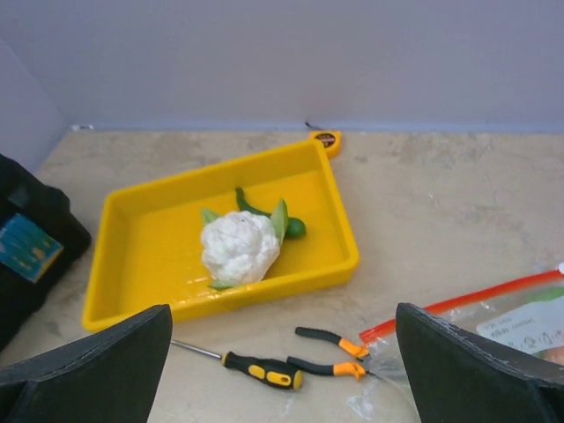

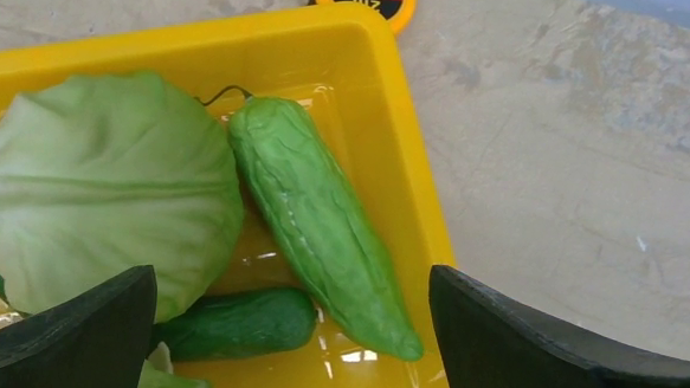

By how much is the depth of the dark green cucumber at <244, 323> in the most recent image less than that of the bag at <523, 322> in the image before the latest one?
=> 9.1 inches
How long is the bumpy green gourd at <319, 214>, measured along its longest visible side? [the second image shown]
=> around 5.0 inches
